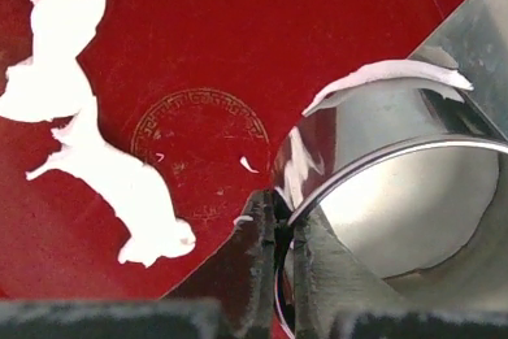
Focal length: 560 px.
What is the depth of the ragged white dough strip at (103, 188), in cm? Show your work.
True size ≈ 8.4 cm
Edge pixels: (54, 130), (163, 257)
Apparent size = √((163 − 54)² + (257 − 130)²) = 167 px
Depth = focal length × true size / apparent size = 560 × 8.4 / 167 = 28.2 cm
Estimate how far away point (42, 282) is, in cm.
30.0
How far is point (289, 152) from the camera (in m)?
0.140
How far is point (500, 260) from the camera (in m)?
0.145
